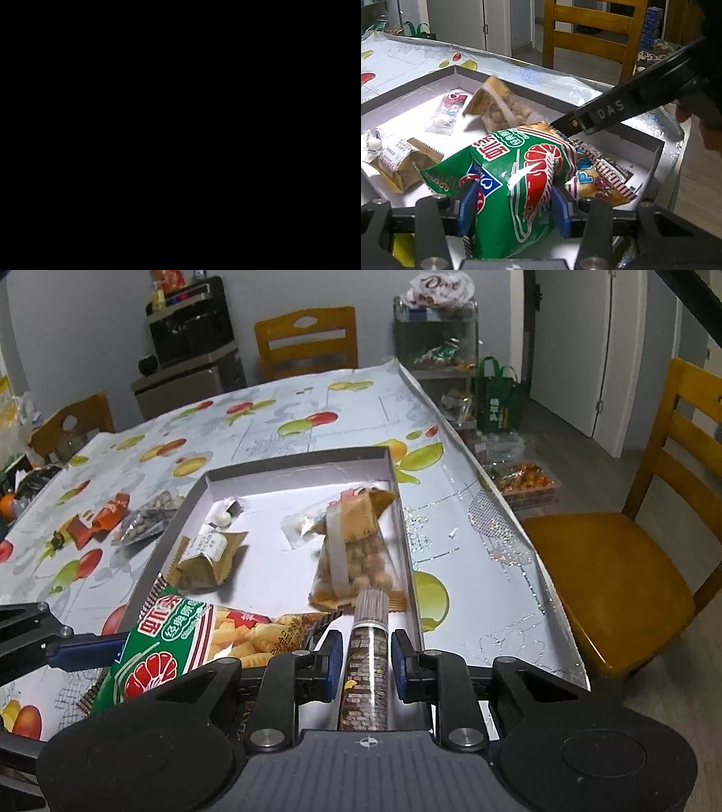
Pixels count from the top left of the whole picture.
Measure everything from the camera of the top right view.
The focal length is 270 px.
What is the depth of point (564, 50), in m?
2.72
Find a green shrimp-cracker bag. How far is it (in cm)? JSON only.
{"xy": [525, 180], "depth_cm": 13.2}
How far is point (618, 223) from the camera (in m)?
0.08
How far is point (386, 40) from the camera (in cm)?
62.0
